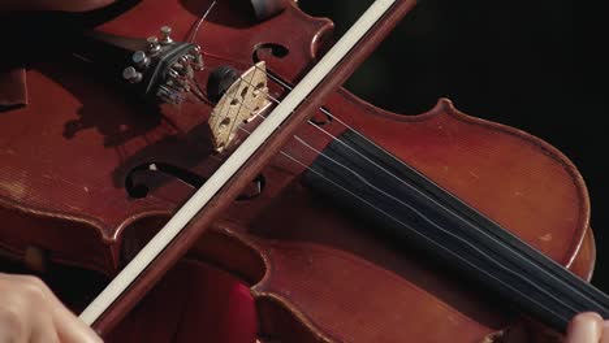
Question: The spot at pixel (83, 70) is how far from the violin bridge at (238, 105)?
[A] 13.8 cm
[B] 24.0 cm
[C] 7.9 cm
[D] 41.7 cm
Answer: C

Question: What is the distance between the camera and the spot at pixel (83, 70)?
[A] 66.8 cm
[B] 32.9 cm
[C] 46.9 cm
Answer: A

Question: How far from the camera would you say the violin bridge is?
[A] 137.1 cm
[B] 63.8 cm
[C] 201.1 cm
[D] 93.5 cm
Answer: B

Question: What's the range from the camera to the spot at pixel (68, 20)?
[A] 24.0 cm
[B] 40.0 cm
[C] 111.8 cm
[D] 66.9 cm
Answer: D

